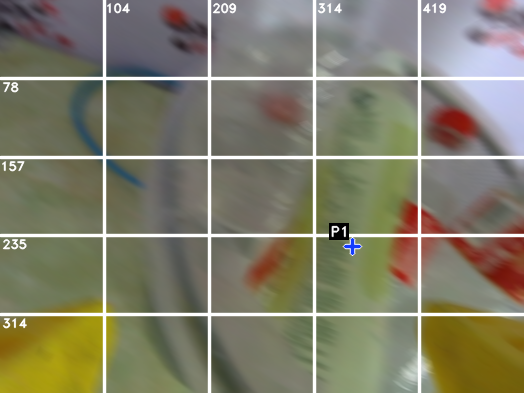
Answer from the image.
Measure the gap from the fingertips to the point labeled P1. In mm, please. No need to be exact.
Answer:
The point labeled P1 is 74 millimetres away.
